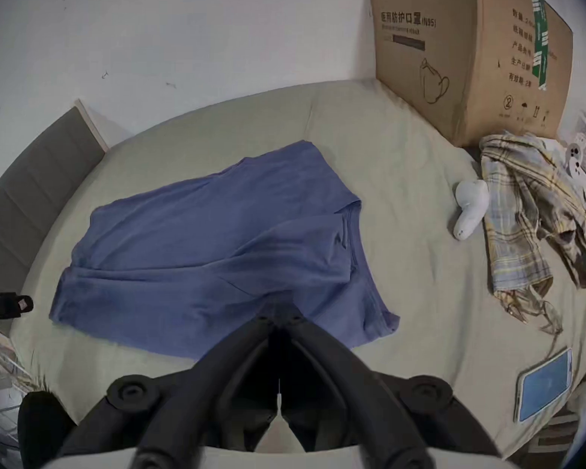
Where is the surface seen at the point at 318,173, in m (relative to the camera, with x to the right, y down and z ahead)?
(0.046, -0.107, 0.362)

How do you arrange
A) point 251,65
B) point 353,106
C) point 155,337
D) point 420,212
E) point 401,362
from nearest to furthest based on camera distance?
point 401,362, point 155,337, point 420,212, point 353,106, point 251,65

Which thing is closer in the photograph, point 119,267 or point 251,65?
point 119,267

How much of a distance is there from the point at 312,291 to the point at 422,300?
5.43 inches

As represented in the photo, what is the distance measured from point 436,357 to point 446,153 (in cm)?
41.1

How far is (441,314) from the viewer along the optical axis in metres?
0.210

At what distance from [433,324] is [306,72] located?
3.146ft

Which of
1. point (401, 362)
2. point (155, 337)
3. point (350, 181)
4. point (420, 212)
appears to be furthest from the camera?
point (350, 181)

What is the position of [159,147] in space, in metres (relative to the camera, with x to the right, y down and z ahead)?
(-0.478, -0.309, 0.622)

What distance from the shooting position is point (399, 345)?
20.3 cm

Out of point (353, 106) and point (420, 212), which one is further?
point (353, 106)

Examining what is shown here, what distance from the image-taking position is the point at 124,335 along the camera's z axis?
239mm

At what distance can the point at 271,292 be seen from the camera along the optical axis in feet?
0.817

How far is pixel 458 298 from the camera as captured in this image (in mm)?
214

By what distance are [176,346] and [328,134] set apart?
50.9cm

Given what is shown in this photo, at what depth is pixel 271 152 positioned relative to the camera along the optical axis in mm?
400

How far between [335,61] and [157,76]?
0.807 meters

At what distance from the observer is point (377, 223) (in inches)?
11.83

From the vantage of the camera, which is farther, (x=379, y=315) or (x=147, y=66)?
(x=147, y=66)

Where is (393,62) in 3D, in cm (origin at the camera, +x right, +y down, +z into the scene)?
(37.8, -60.6, 54.7)

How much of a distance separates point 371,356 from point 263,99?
0.849 metres

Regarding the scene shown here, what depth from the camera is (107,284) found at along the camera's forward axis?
0.293 meters

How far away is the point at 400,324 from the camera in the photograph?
0.216 metres
